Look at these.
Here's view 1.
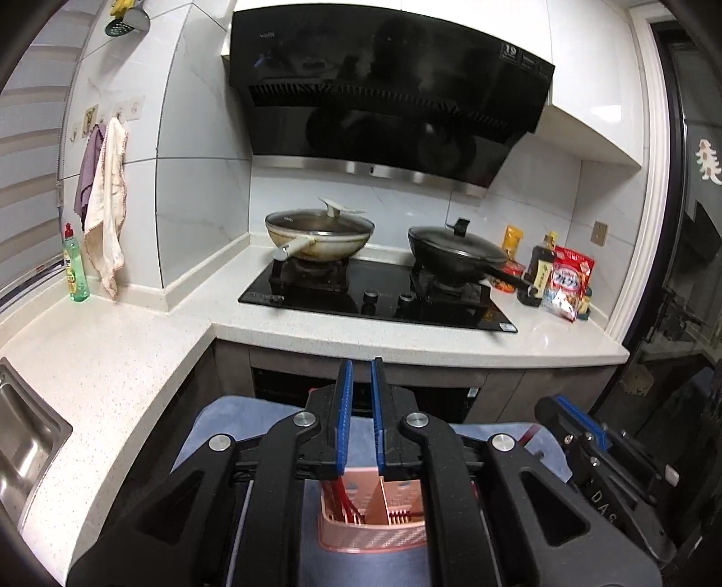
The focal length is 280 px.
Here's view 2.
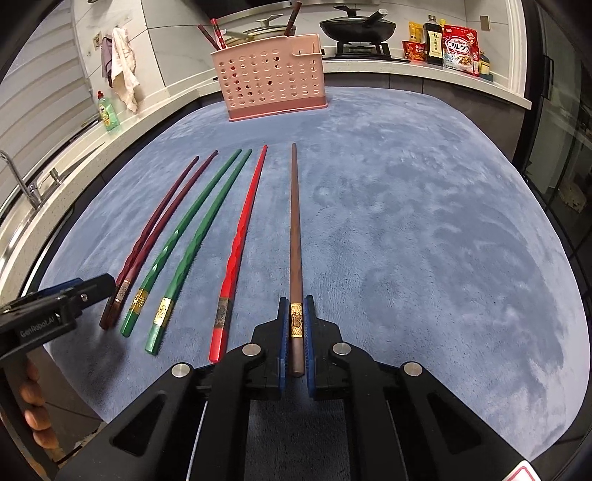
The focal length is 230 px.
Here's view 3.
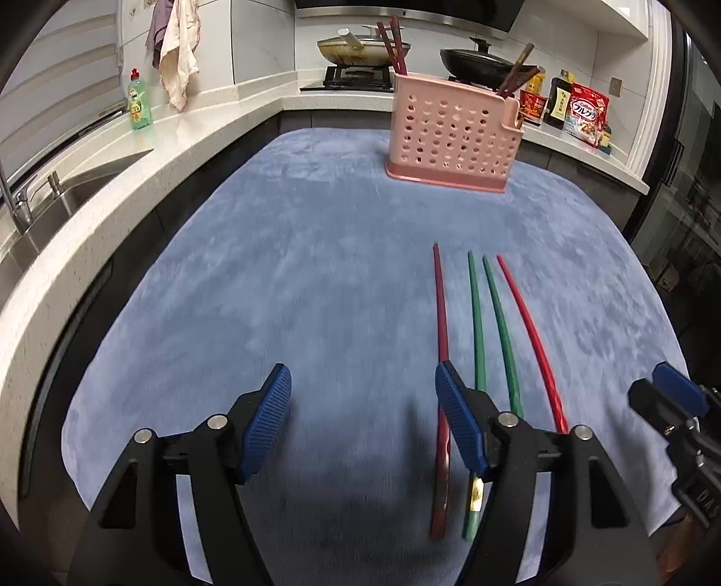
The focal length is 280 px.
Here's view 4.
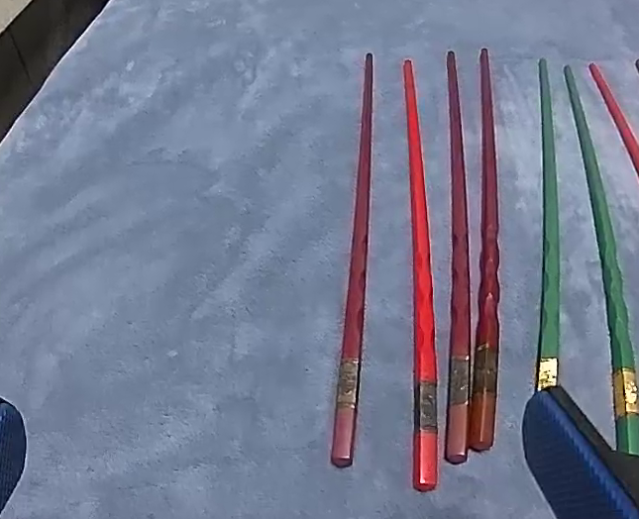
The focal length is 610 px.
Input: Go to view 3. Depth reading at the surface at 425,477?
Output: Around 12.7cm.
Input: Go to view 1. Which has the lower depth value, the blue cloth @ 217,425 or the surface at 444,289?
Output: The blue cloth @ 217,425.
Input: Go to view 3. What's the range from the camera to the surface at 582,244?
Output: Around 29.5cm.
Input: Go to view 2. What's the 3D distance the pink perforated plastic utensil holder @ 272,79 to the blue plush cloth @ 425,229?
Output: Around 33.6cm.
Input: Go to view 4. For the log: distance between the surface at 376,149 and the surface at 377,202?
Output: Around 3.6cm.
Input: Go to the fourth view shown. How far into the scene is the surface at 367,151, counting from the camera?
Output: Around 29.6cm.
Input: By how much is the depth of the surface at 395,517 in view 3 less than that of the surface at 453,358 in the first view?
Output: 47.8cm.
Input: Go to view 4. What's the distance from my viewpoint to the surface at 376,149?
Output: Around 29.7cm.
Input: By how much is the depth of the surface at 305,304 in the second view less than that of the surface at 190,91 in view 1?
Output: 30.6cm.
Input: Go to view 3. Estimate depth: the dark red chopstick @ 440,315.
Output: Around 20.0cm.
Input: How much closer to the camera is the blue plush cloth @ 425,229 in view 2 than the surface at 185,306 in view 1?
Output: 43.4cm.
